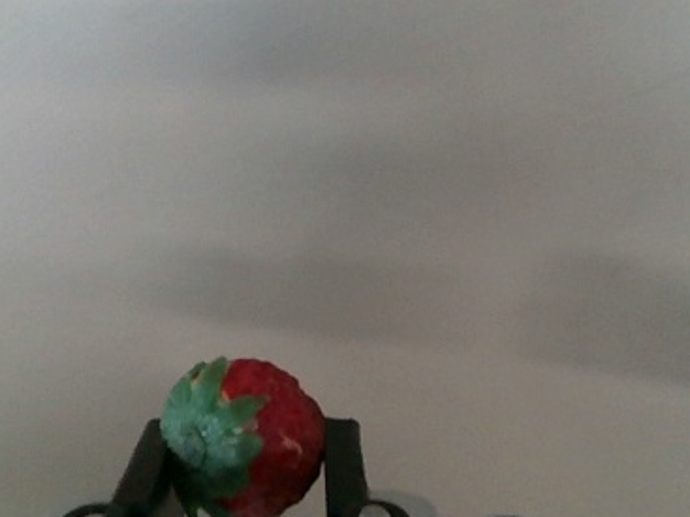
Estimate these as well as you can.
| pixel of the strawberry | (243,444) |
